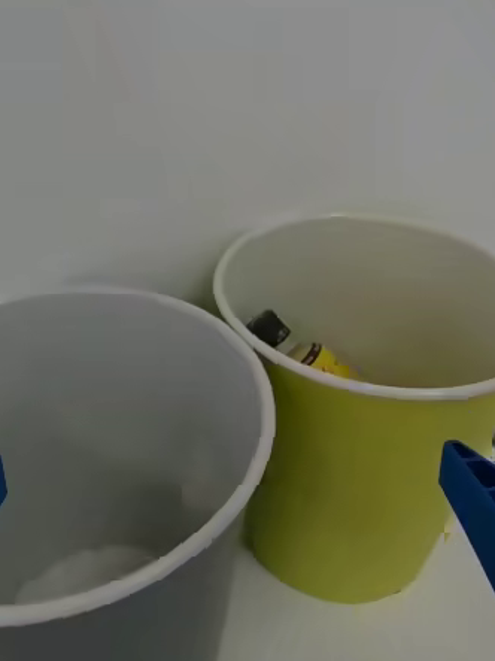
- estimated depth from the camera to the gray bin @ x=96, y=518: 447 mm
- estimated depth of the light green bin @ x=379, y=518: 371 mm
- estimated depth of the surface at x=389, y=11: 406 mm
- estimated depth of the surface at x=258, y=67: 370 mm
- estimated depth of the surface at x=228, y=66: 357 mm
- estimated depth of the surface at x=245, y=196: 412 mm
